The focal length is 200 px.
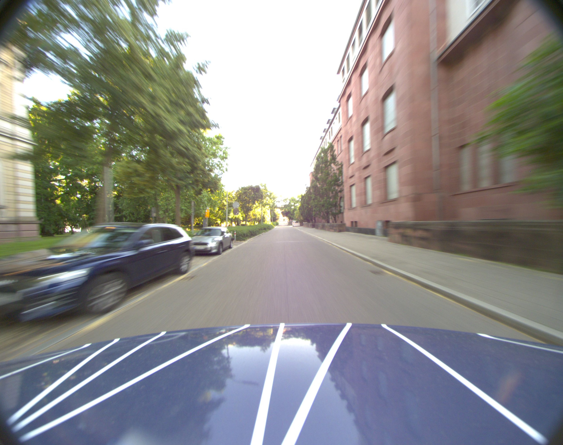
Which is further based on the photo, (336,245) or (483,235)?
(336,245)

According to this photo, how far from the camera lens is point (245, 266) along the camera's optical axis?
7.98 metres

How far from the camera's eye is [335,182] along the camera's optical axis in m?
25.6

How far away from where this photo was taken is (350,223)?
1991 centimetres

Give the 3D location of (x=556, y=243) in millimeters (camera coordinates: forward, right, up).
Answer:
(4193, 5818, -400)

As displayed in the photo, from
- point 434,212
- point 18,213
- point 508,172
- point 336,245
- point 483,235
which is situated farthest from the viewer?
point 18,213

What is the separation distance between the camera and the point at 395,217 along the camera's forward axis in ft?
39.0

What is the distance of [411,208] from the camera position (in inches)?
410

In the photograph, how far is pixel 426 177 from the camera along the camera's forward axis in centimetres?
1013

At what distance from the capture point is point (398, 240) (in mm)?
9951

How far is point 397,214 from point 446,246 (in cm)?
496

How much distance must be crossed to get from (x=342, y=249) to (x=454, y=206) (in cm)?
599

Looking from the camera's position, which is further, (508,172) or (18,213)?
(18,213)

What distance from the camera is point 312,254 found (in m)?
9.88

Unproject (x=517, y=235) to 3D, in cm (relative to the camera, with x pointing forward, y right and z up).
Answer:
(493, 585, -27)

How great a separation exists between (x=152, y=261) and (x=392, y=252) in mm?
8986

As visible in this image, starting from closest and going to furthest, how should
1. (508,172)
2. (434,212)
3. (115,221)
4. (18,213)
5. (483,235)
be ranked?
1. (483,235)
2. (508,172)
3. (434,212)
4. (18,213)
5. (115,221)

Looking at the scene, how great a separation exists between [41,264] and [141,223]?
64.4 m

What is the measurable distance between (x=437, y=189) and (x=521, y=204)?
3.26m

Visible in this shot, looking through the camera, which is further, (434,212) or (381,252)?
(434,212)

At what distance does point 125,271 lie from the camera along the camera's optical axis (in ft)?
13.3

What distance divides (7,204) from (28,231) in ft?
7.16

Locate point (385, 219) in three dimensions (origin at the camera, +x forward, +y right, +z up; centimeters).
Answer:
(1302, 677, 32)
